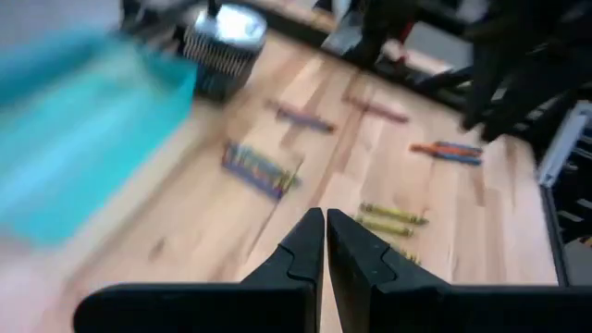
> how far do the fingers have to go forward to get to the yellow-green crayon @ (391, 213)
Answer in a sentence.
The along-axis distance from the fingertips to the yellow-green crayon @ (391, 213) works out to 248 millimetres.
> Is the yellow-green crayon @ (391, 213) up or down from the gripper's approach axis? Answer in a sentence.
In the gripper frame, pointing straight at the yellow-green crayon @ (391, 213) requires the gripper to move down.
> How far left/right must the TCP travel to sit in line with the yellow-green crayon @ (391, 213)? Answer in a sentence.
Measured left/right from the fingertips, the yellow-green crayon @ (391, 213) sits 109 millimetres to the right.
